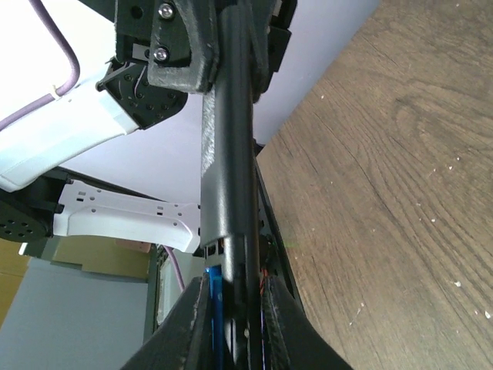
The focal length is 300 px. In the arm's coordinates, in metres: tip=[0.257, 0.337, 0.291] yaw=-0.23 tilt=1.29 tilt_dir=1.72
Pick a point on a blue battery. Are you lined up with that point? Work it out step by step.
Blue battery: at (214, 271)
Spot straight below the gripper: (249, 293)
Offset right in the image ≈ -0.001 m
Offset up in the image ≈ 0.005 m
Image right, in the arm's axes = (cos(yaw), sin(yaw)) = (cos(-0.23), sin(-0.23)) = (0.974, -0.228)
Image up, in the arm's axes = (-sin(yaw), cos(yaw)) = (0.228, 0.974)
Move = offset right * image right + offset up * image up = -0.001 * (0.974, -0.228) + 0.005 * (0.228, 0.974) = (0.000, 0.005) m
Target = tip + move = (0.257, 0.337) + (0.000, 0.005) = (0.257, 0.342) m
Length of the move = sqrt(0.000^2 + 0.005^2) = 0.005 m
Lined up (within 0.02 m)? 0.005 < 0.02, so yes
